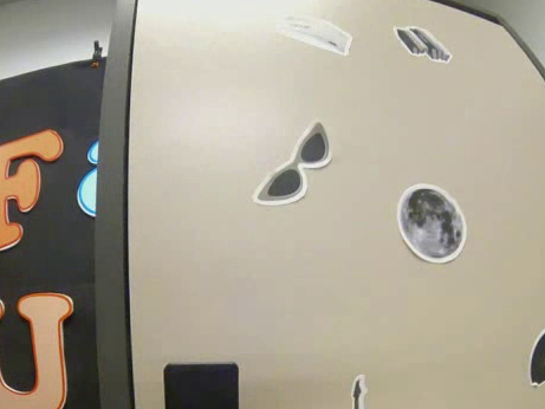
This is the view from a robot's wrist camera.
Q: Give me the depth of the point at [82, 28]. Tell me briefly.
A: In this image, the depth of the point at [82, 28] is roughly 1.108 m.
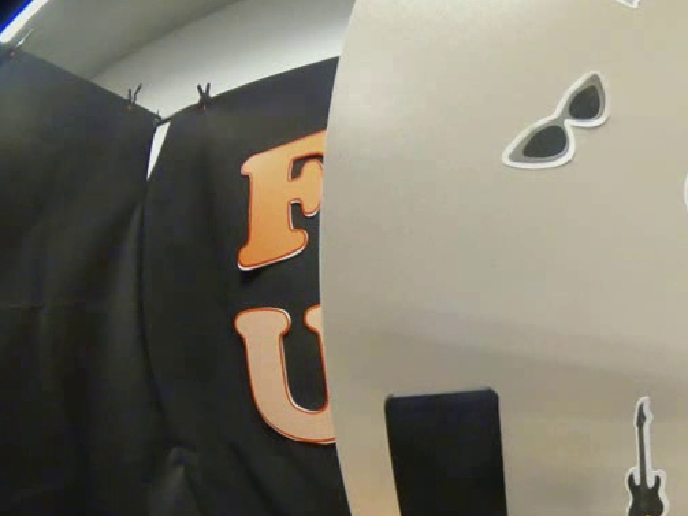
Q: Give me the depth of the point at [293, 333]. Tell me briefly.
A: In this image, the depth of the point at [293, 333] is roughly 0.845 m.
